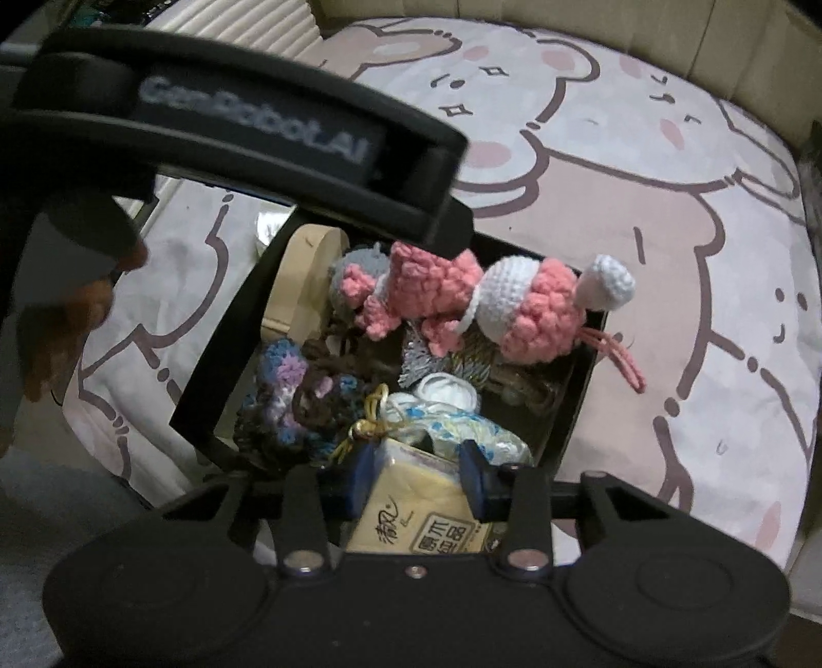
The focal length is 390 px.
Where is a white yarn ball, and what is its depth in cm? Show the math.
Location: (447, 386)
Edge pixels: (418, 382), (480, 398)
Size in the image = √((480 - 418)² + (398 - 382)²) = 64 px
Actual size ≈ 3.5 cm
Depth = focal length × actual size / size in the image = 390 × 3.5 / 64 = 21.3 cm
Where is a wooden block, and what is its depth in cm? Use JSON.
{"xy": [303, 278], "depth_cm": 22.2}
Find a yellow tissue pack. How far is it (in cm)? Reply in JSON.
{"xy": [411, 494], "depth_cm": 14.6}
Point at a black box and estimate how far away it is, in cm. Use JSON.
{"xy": [565, 427], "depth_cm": 17.6}
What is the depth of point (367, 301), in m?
0.20
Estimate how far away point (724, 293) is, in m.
0.24
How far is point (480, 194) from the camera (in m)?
0.29
